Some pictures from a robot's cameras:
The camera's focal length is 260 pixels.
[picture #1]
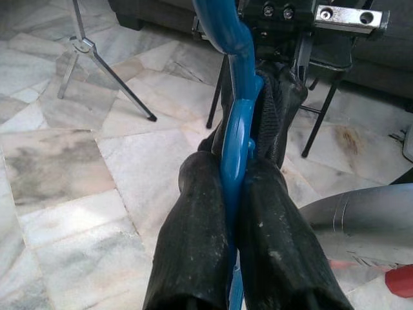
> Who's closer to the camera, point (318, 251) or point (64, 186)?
Point (318, 251).
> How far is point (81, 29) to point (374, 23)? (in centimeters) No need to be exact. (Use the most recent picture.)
~93 centimetres.
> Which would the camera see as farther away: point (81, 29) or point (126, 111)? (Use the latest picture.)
Point (126, 111).
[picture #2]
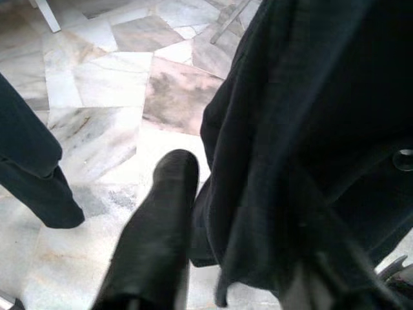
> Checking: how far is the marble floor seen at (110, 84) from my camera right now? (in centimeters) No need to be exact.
~103 centimetres.
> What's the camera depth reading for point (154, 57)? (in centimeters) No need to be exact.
~110 centimetres.
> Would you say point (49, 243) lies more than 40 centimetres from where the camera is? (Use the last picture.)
Yes.
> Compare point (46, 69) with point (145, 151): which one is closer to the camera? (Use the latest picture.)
Point (145, 151).
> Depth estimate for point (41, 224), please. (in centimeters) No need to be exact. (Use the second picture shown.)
~75 centimetres.
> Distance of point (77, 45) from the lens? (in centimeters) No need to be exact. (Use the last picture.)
~114 centimetres.
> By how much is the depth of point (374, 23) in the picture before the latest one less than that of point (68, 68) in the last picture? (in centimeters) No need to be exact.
94 centimetres.
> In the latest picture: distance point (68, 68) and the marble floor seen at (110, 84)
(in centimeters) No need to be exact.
~22 centimetres.
